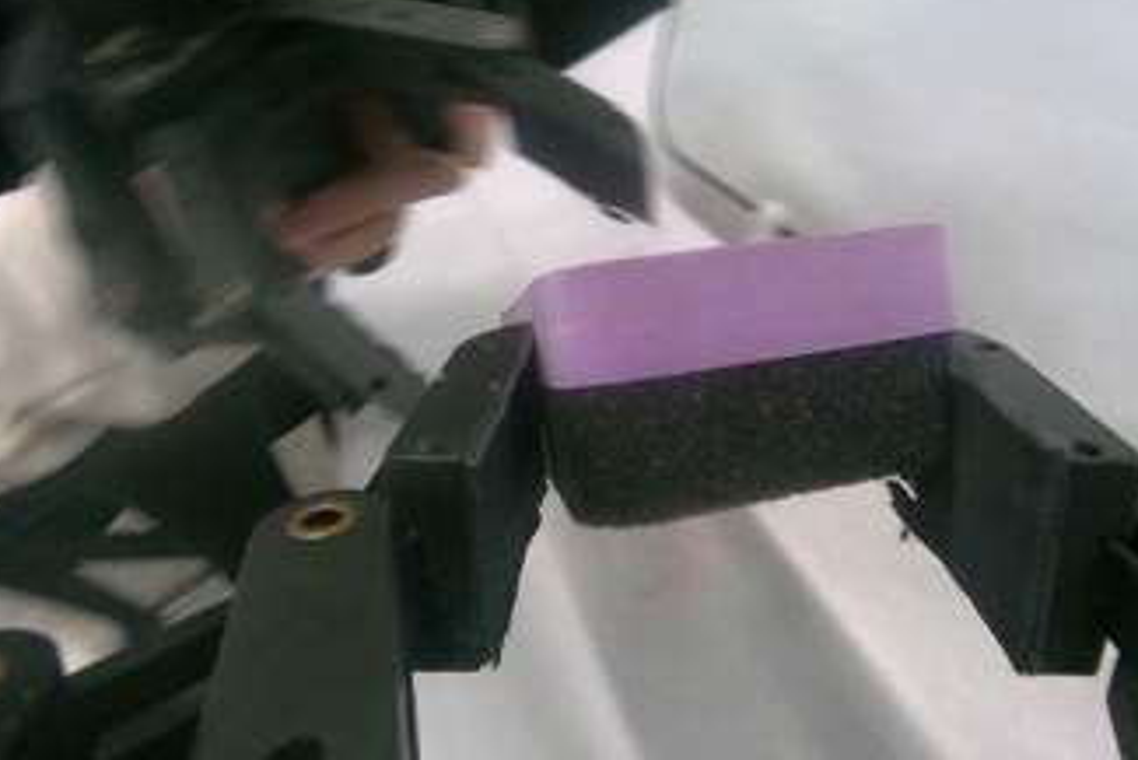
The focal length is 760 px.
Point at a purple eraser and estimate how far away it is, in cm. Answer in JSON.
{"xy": [733, 306], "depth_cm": 8.5}
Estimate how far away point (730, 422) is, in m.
0.086
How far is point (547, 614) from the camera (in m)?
0.224
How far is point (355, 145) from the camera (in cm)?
20.5
